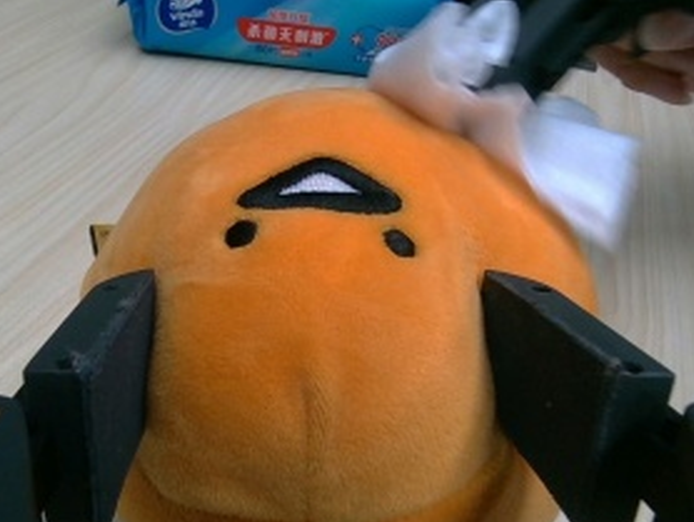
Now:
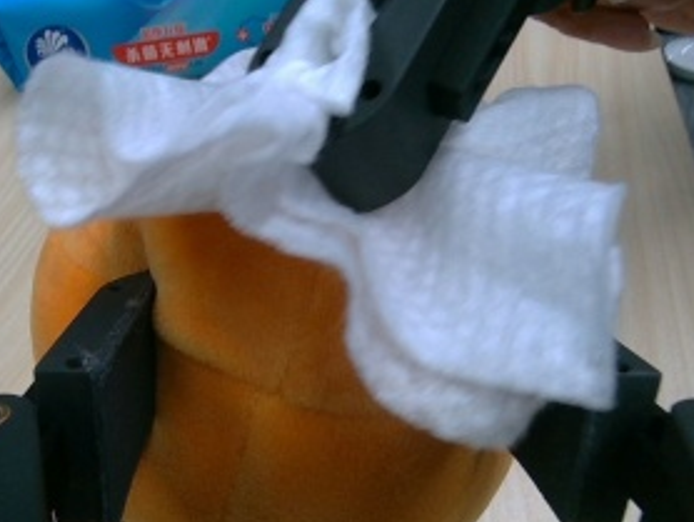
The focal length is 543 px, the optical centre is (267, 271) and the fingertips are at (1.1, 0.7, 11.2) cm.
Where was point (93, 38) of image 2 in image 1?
[224, 5]
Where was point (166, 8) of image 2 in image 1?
out of view
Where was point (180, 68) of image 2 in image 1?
[291, 55]
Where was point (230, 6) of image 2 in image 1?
[354, 10]
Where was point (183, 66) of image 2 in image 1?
[294, 53]
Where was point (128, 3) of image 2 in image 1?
out of view
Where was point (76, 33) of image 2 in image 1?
out of view
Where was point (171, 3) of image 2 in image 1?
out of view
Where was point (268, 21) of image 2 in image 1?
[385, 31]
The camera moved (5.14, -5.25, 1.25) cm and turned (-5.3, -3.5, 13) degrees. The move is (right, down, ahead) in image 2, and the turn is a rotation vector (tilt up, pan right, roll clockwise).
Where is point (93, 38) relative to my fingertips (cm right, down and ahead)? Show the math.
Match in image 1: (224, 5)
Lens distortion: small
Corrected for the turn = (224, 5) rotated by (5.3, 3.5, -13) degrees = (189, -44)
Shift in x = 189 - 93 = 96 px
Pixels from centre = 189 - 267 = -78 px
Depth = (focal length * move right - pixels from centre * move ahead) / shift = (543 * 5.14 - (-78) * 1.25) / 96 = (2791.02 - (-97.5)) / 96 = 2888.52 / 96 = 30.1 cm
Right of the camera = (x - centre x) * depth / focal length = (93 - 267) * 30.1 / 543 = -9.6 cm
Down from the camera = (y - centre y) * depth / focal length = (38 - 271) * 30.1 / 543 = -12.9 cm
From the fingertips = (right, down, depth) - fingertips = (-9.6, -12.9, 30.1) - (1.1, 0.7, 11.2) = (-10.7, -13.6, 18.9) cm
Would the fingertips close on that exact spot? no
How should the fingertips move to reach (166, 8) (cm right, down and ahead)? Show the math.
Match in image 1: out of view, so can't triangulate
Depth: about 29.3 cm
Right of the camera = (x - centre x) * depth / focal length = (166 - 267) * 29.3 / 543 = -5.4 cm
Down from the camera = (y - centre y) * depth / focal length = (8 - 271) * 29.3 / 543 = -14.2 cm
From the fingertips = (right, down, depth) - fingertips = (-5.4, -14.2, 29.3) - (1.1, 0.7, 11.2) = (-6.5, -14.9, 18.1) cm
Would the fingertips close on that exact spot? no
